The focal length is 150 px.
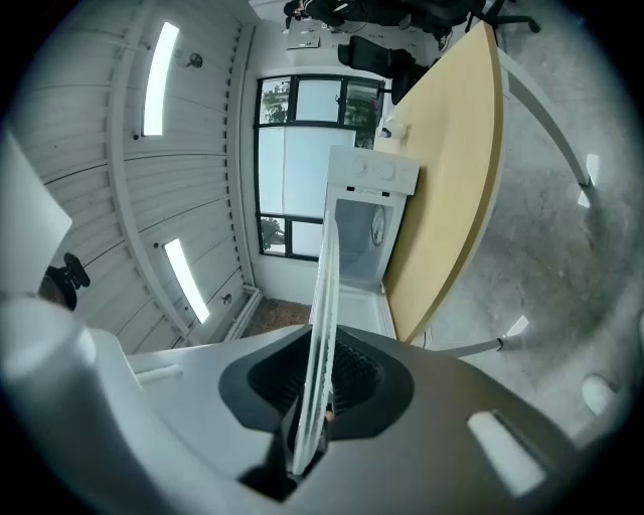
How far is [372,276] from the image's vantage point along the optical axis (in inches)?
21.43

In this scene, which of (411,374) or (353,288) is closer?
(411,374)

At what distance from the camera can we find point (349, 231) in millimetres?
689

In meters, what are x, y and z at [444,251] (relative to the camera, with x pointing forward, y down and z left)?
(0.243, -0.006, -0.230)

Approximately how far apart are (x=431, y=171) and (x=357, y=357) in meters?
0.41

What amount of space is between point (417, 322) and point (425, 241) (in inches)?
7.30

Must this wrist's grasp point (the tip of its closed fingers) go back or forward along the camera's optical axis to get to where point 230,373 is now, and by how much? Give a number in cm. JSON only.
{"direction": "back", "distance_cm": 5.8}

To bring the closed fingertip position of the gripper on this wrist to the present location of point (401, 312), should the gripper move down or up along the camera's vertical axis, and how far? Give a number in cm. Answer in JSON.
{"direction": "down", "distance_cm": 10.5}

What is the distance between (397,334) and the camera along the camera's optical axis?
0.37 metres

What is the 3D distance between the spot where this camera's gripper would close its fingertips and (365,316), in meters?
0.37

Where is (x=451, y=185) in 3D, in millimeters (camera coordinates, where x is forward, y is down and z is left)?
(220, -131, -242)

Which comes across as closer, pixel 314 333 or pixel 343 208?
pixel 314 333

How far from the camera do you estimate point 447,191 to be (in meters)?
0.23

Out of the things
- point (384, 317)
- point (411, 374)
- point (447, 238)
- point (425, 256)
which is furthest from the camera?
point (384, 317)

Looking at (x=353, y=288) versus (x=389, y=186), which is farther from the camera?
(x=353, y=288)

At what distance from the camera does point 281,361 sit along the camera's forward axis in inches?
2.76

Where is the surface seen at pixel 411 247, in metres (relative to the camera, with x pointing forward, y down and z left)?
(0.379, -0.020, -0.241)

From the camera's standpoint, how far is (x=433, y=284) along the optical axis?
265mm

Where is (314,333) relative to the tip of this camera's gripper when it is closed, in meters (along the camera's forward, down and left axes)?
(-0.012, -0.001, -0.002)

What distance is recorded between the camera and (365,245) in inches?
28.26

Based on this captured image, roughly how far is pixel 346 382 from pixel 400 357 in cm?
4.0

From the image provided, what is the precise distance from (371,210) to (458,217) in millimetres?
443

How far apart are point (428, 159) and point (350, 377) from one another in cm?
44.8

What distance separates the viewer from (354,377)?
0.07 m

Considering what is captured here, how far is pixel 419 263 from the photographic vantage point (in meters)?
0.33

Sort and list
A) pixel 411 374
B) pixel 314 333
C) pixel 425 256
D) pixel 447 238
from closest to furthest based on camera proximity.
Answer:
pixel 411 374, pixel 314 333, pixel 447 238, pixel 425 256

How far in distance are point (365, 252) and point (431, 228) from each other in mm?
428
